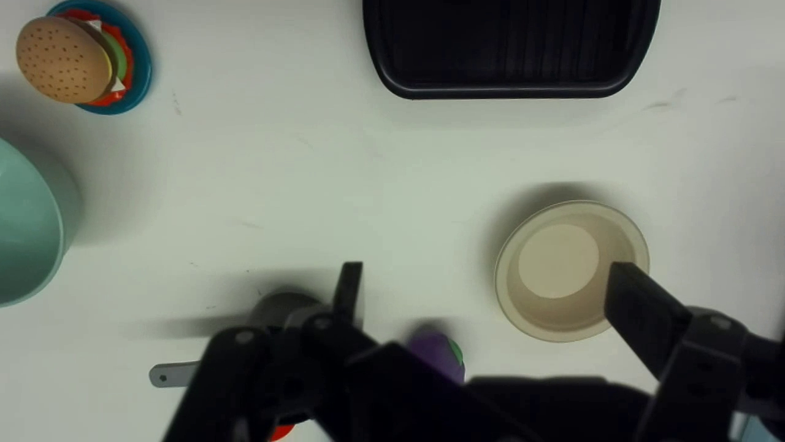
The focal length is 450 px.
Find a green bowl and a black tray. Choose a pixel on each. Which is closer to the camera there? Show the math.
Green bowl: pixel (50, 188), depth ≈ 38.0 cm
Black tray: pixel (456, 48), depth ≈ 42.1 cm
Compare the depths: 38.0 < 42.1
Closer to the camera: green bowl
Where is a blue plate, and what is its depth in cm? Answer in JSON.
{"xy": [135, 96], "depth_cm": 41.6}
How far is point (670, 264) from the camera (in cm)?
50.6
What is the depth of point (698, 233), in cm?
49.6
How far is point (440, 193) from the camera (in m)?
0.470
